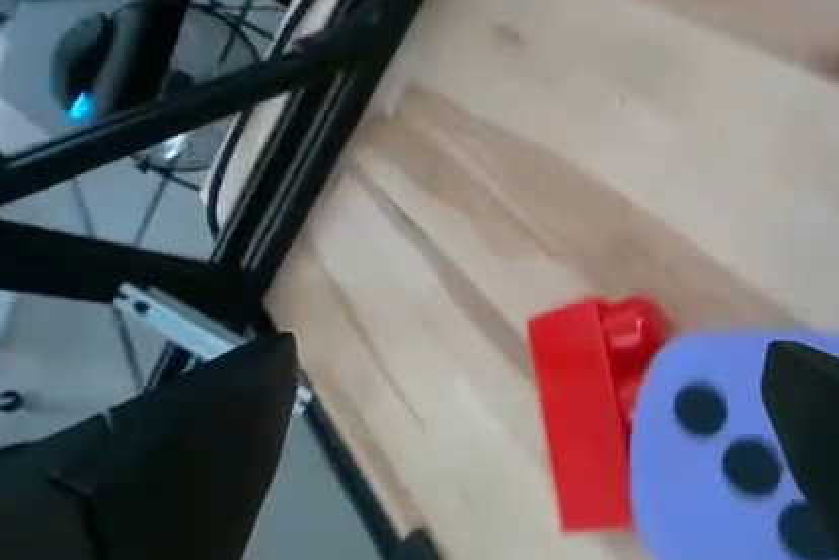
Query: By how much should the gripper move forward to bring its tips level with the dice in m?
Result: 0.059 m
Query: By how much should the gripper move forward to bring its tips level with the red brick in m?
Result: 0.143 m
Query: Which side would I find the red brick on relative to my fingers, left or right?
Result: Right
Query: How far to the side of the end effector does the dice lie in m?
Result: 0.068 m right
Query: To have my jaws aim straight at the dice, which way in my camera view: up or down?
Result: Down
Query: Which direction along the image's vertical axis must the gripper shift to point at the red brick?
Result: Down
